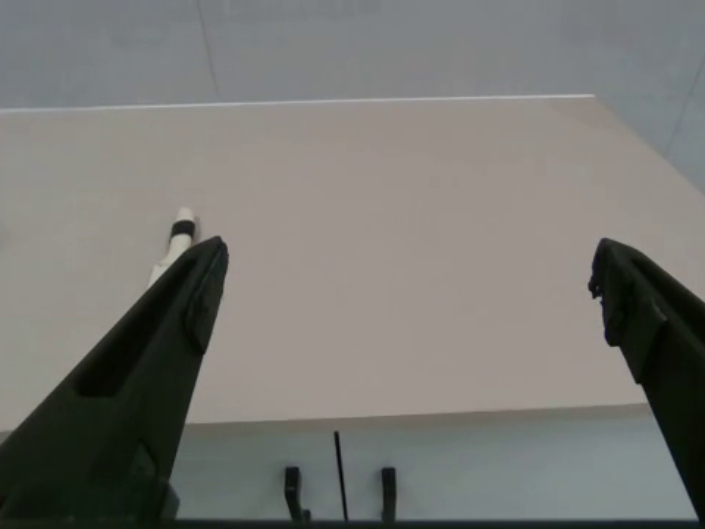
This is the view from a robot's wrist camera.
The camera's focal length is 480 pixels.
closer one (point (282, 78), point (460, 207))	Point (460, 207).
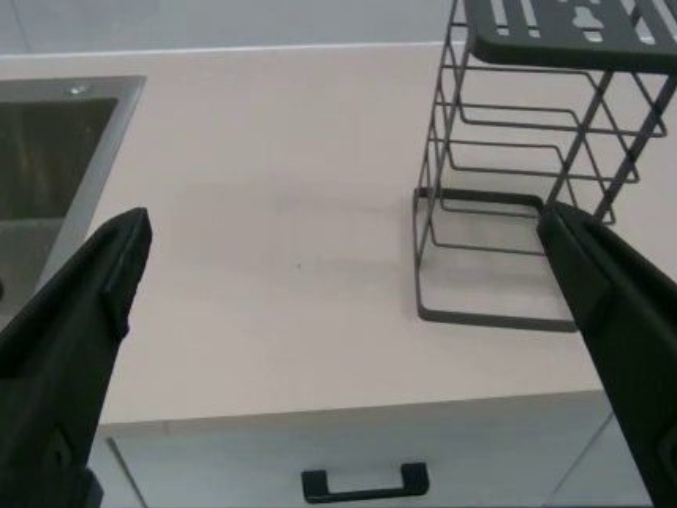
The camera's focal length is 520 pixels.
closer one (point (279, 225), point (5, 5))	Point (279, 225).
